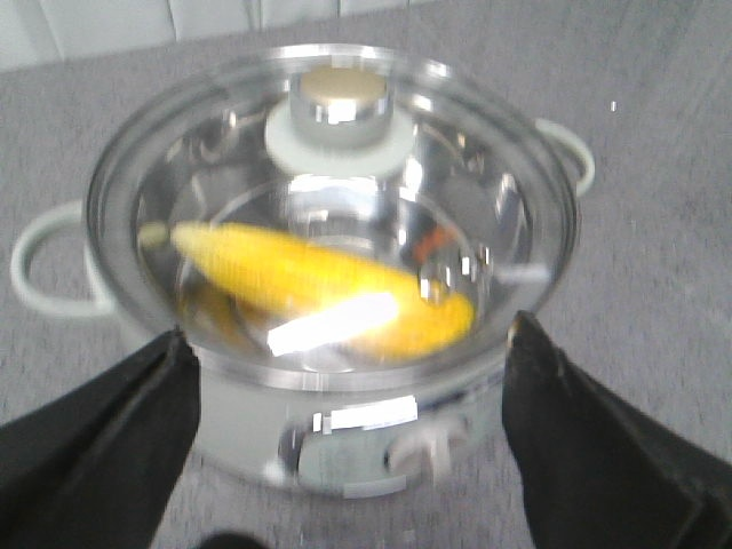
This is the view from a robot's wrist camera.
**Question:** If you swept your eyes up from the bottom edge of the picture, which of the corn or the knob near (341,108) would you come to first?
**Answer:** the corn

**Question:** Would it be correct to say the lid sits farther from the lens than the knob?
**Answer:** yes

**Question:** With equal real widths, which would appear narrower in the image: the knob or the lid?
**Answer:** the lid

